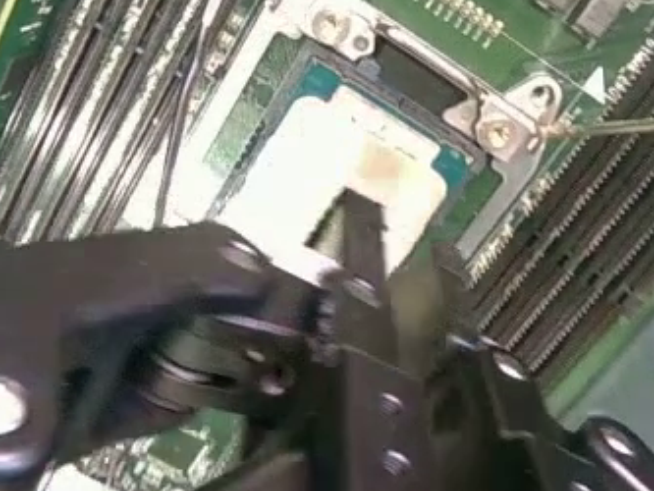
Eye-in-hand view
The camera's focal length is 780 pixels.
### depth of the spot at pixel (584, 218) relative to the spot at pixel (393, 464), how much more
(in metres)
about 0.115 m

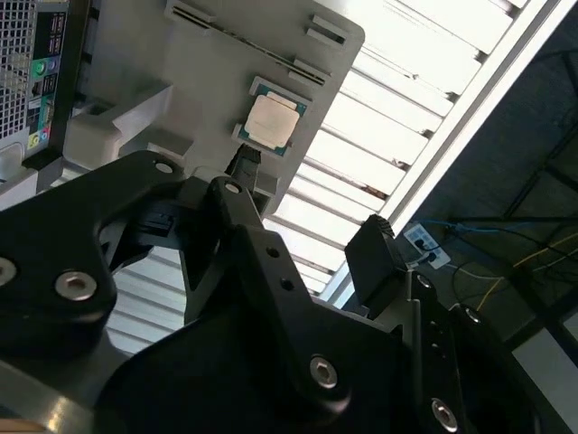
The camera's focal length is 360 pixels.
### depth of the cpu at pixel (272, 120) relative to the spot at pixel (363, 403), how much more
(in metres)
about 0.263 m

